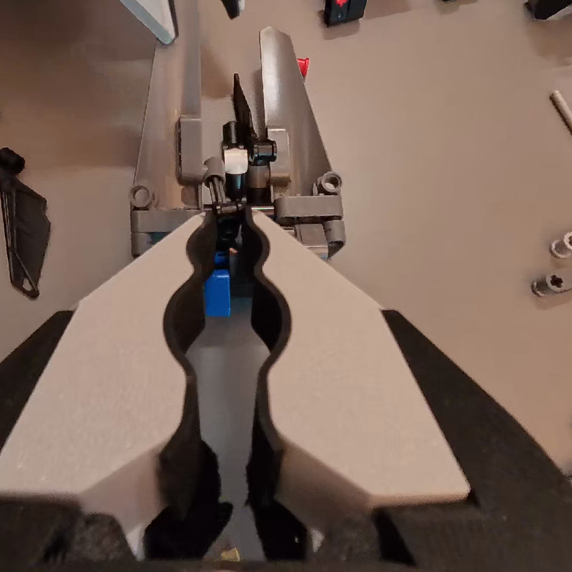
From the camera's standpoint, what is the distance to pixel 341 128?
7.97 inches

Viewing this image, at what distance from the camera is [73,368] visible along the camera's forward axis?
7.8 cm

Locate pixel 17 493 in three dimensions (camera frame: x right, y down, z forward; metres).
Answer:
(-0.035, 0.027, 0.061)

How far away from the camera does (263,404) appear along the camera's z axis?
0.254 feet

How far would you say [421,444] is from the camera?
0.074 meters

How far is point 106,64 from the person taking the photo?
7.78 inches

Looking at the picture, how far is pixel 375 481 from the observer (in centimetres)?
6.8

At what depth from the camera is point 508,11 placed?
0.232m

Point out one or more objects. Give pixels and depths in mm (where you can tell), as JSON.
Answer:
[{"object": "grey table", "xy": [436, 184], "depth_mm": 200}, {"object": "grey rod", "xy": [568, 116], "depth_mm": 213}, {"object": "blue brick", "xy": [217, 293]}, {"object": "black fin", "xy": [24, 228], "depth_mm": 169}]

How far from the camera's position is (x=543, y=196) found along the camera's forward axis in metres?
0.204

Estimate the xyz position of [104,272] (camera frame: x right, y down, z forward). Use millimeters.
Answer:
(-67, -5, 171)
